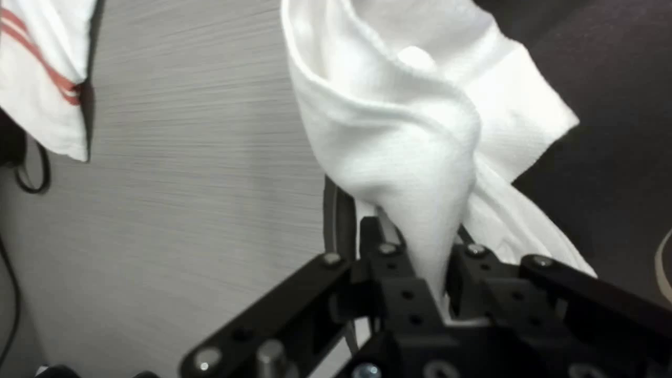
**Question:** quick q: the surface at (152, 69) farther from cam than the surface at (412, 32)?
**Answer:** yes

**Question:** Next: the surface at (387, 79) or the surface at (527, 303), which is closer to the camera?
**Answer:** surface at (527, 303)

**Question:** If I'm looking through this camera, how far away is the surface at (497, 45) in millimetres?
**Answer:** 165

